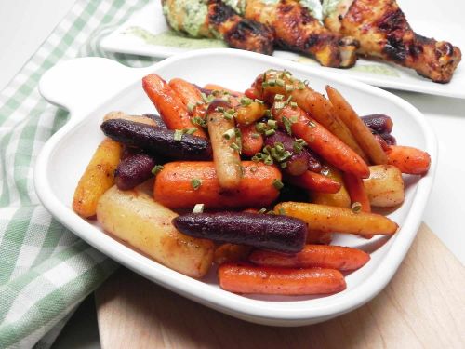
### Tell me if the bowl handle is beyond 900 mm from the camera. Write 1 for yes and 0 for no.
0

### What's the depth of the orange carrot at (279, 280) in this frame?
347 mm

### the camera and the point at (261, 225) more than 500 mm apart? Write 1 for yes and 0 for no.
0

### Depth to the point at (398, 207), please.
390 mm

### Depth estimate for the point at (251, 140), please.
373 mm

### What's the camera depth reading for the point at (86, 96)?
441 mm

